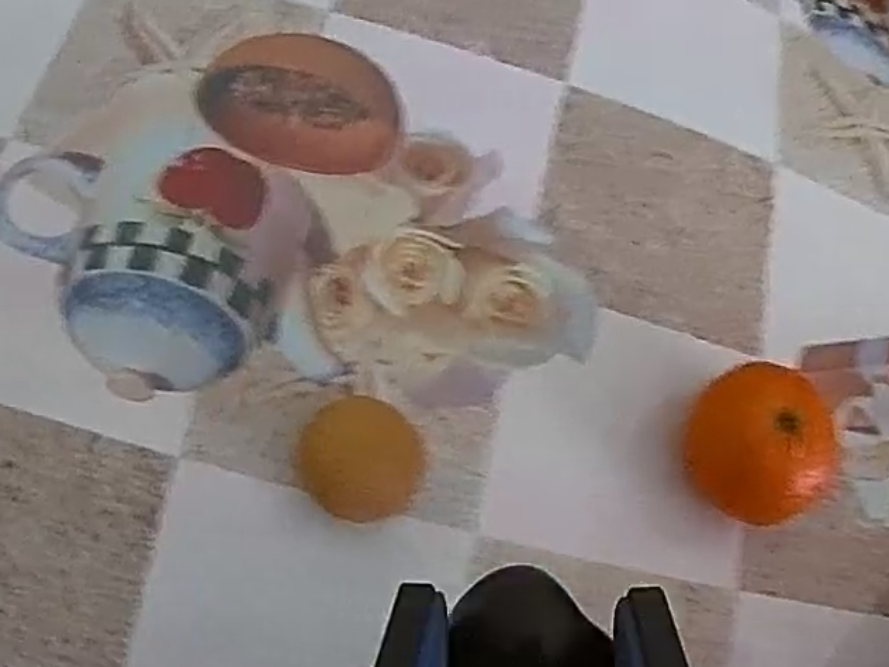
Query: If the camera pans right, will the orange at (758,435) drift toward the middle of the frame? Return JSON.
Result: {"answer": "yes"}
Query: If the orange at (758,435) is towed to the right on screen, is it being pulled toward the brown fruit at (360,460)? Return JSON.
Result: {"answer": "no"}
